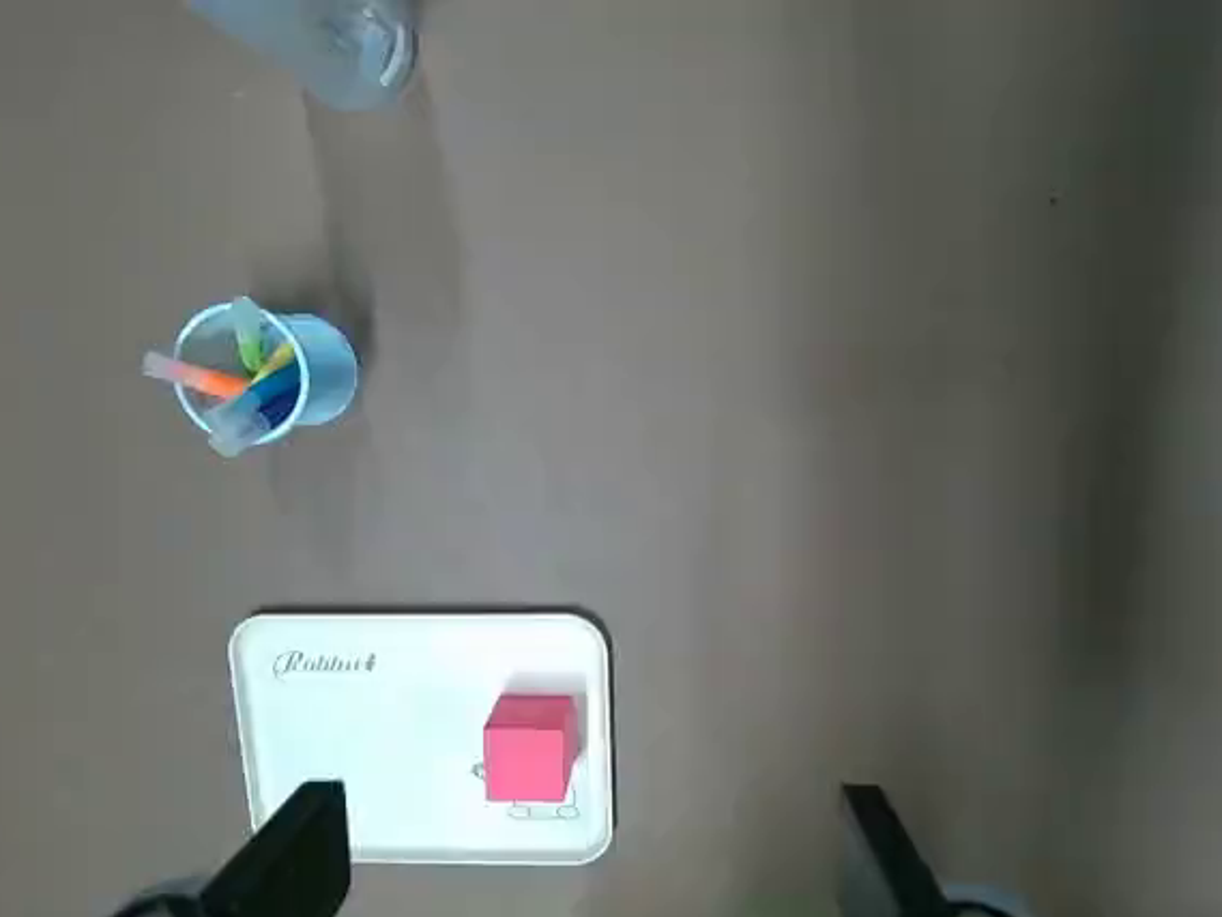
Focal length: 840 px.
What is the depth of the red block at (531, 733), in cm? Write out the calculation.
True size ≈ 8.0 cm
Edge pixels: (531, 696), (531, 802)
Size in pixels = 802 - 696 = 106 px
Distance = focal length * true size / size in pixels = 840 * 8.0 / 106 = 63.4 cm
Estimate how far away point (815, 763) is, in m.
0.680
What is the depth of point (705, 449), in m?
0.628
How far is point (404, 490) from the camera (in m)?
0.644
